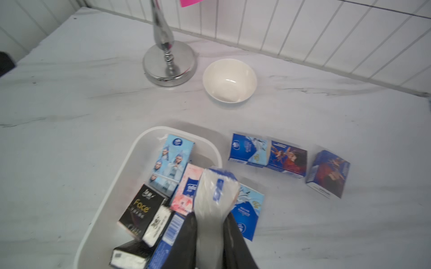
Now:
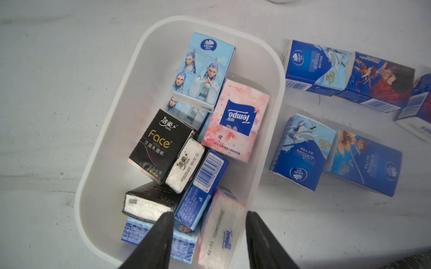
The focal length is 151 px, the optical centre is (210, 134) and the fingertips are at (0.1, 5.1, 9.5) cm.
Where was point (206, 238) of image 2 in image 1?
out of view
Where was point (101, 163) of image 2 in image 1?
[98, 226]
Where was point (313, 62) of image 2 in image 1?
[245, 148]
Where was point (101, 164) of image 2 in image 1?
[98, 227]
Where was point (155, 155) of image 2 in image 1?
[137, 218]
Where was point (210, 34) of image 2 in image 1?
[179, 135]
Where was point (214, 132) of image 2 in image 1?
[178, 200]
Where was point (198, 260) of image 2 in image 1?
out of view
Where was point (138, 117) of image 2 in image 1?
[129, 188]
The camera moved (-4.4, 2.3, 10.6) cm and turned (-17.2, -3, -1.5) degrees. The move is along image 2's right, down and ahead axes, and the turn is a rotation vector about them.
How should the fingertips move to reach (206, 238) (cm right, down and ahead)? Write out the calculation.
Same point in image 1: out of view, so can't triangulate
Depth ≈ 12.5 cm
Right of the camera ≈ -0.3 cm
Down from the camera ≈ 8.1 cm
Offset = (right, down, depth) - fingertips = (-0.3, 8.1, 12.5) - (0.1, 5.1, 9.5) = (-0.4, 3.0, 3.0) cm
Between the fingers? no
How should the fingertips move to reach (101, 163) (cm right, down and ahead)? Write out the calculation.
Same point in image 1: (98, 226)
Lens distortion: small
Without the rotation = (98, 226) rotated by (17.2, 3, 1.5) degrees = (120, 168)
Shift in x = 120 - 101 = 19 px
Pixels from centre = 120 - 210 = -90 px
Depth = (focal length · move right - pixels from centre · move ahead) / shift = (151 · (-4.4) - (-90) · 10.6) / 19 = (-664.4 - (-954)) / 19 = 289.6 / 19 = 15.2 cm
Right of the camera ≈ -10.9 cm
Down from the camera ≈ 2.7 cm
Offset = (right, down, depth) - fingertips = (-10.9, 2.7, 15.2) - (0.1, 5.1, 9.5) = (-11.0, -2.4, 5.7) cm
Between the fingers? no
